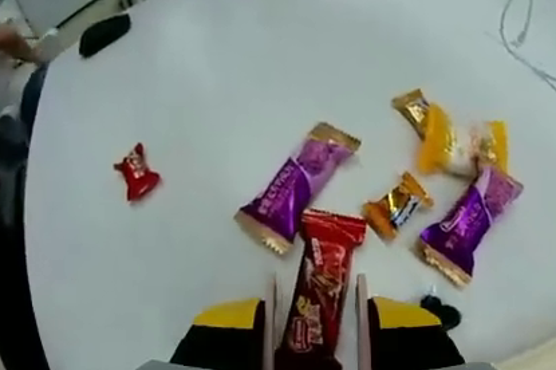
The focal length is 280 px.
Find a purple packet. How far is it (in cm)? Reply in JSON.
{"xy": [268, 217], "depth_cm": 15.9}
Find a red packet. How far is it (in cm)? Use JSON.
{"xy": [331, 235], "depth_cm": 15.2}
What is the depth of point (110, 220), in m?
0.17
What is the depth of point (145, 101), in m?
0.24
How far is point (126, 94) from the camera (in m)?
0.24
